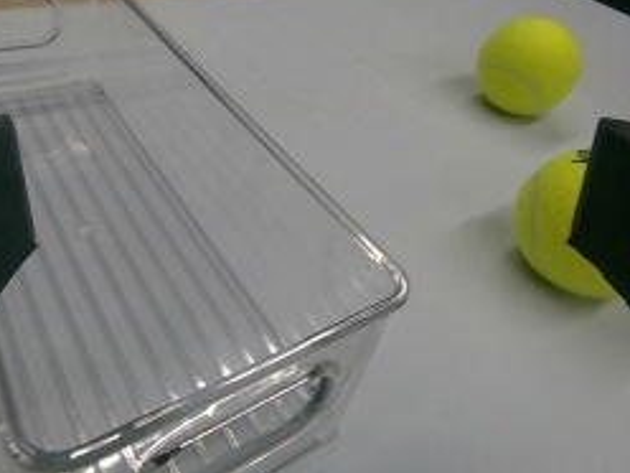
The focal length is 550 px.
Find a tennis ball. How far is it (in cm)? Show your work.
Position in the image: (529, 52)
Opposite edges: (478, 66), (580, 66)
Apparent span = 580 - 478 = 102 px
True span ≈ 6.4 cm
Depth = focal length × true span / apparent span = 550 × 6.4 / 102 = 34.5 cm
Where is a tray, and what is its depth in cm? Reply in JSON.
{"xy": [176, 336], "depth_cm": 20.4}
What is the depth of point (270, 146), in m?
0.185
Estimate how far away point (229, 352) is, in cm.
20.3
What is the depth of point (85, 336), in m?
0.198
